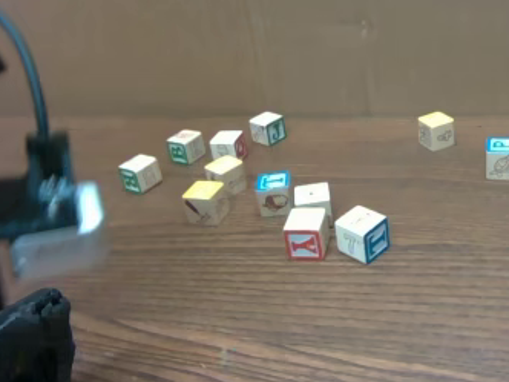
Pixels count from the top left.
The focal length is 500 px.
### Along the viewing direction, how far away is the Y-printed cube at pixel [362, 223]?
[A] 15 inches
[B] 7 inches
[A]

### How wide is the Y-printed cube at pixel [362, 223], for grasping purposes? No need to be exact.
2 inches.

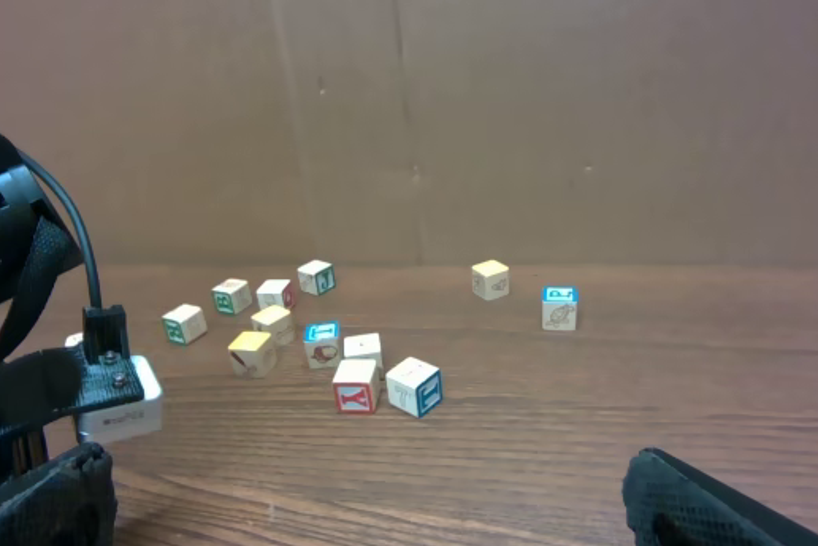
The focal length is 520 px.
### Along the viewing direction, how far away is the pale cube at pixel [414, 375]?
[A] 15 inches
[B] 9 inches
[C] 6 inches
[A]

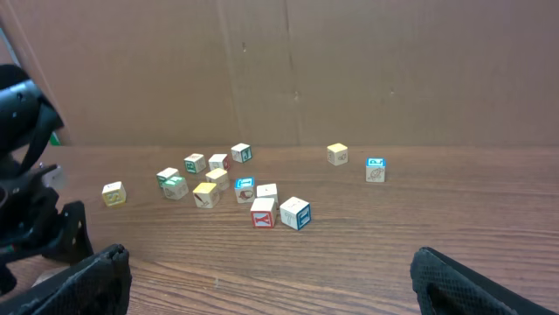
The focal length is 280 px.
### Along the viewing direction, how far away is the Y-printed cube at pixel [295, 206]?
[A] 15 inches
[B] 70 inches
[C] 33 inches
[A]

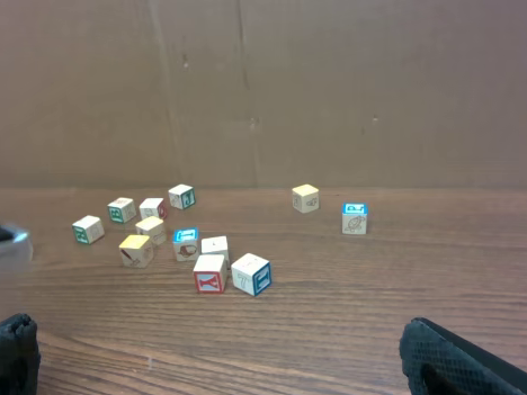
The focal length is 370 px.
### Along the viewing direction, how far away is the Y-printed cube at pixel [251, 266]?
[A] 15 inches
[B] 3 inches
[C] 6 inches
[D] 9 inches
[A]

